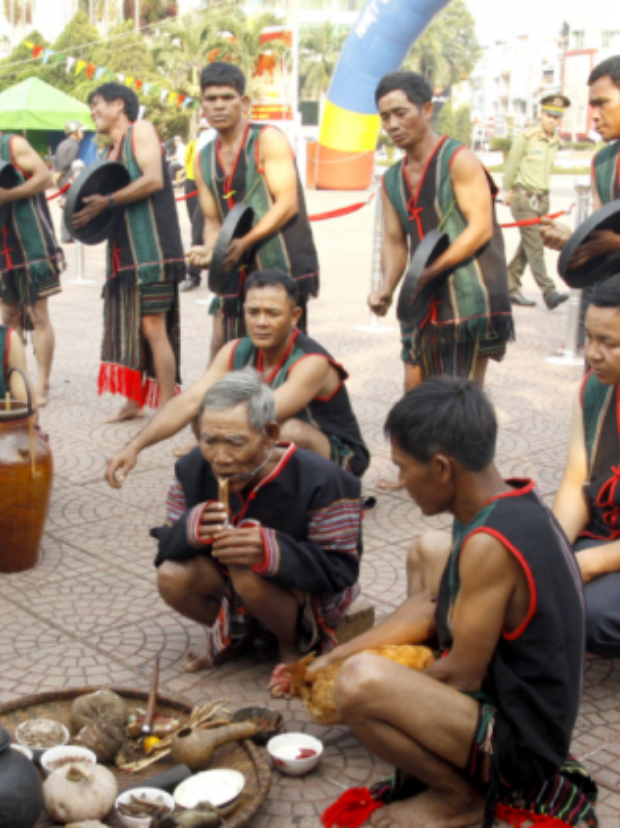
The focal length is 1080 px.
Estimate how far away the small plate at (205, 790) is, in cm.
250.2
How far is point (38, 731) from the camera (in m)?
2.734
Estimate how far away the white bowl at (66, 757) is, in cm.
263.0
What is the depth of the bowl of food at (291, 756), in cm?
273.2
